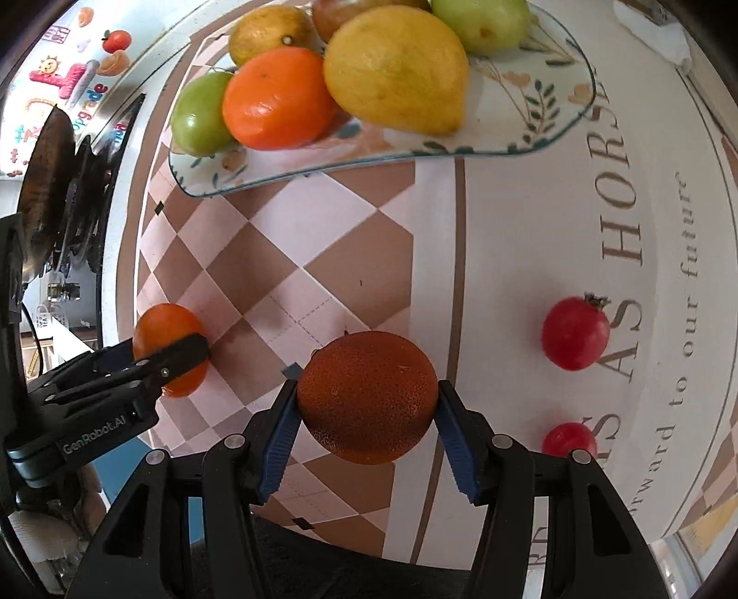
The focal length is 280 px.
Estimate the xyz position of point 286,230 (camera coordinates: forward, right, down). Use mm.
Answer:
(153, -46, -47)

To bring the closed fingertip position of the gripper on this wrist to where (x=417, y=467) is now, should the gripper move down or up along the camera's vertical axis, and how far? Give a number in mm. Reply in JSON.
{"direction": "down", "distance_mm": 47}

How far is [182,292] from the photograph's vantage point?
0.614ft

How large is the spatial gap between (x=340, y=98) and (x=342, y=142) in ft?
0.121

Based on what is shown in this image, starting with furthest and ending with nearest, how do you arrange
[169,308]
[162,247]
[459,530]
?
[162,247]
[169,308]
[459,530]

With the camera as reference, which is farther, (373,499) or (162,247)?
(162,247)

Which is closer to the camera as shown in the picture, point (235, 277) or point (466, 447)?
point (466, 447)

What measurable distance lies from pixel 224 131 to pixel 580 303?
20.1 centimetres

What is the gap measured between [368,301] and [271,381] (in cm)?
7.8

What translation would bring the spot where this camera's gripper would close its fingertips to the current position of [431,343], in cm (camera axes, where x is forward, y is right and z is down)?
(0.2, 2.9, -2.2)

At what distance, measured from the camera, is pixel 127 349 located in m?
0.148

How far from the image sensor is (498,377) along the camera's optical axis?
4.80 inches

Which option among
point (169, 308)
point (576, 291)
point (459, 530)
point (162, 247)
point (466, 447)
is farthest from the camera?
point (162, 247)

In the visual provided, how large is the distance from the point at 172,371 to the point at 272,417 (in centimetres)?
8.9

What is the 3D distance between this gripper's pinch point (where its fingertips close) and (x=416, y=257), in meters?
0.066

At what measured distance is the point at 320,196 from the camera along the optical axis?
0.477 feet

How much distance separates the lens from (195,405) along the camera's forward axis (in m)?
0.191

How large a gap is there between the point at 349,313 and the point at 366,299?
0.036ft

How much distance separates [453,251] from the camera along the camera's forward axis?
12.6 cm

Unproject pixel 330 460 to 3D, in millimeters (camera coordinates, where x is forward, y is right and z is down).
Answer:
(153, -22, 88)

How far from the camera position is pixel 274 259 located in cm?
15.7

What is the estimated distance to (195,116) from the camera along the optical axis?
0.370ft

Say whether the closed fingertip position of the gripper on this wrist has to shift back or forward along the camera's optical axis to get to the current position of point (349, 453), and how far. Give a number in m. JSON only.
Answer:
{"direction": "back", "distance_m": 0.040}

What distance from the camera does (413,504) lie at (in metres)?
0.138

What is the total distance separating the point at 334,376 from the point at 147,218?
262 mm

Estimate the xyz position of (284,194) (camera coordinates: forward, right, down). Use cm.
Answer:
(15.3, -4.9, -7.0)

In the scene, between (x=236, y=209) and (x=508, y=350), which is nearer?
(x=508, y=350)
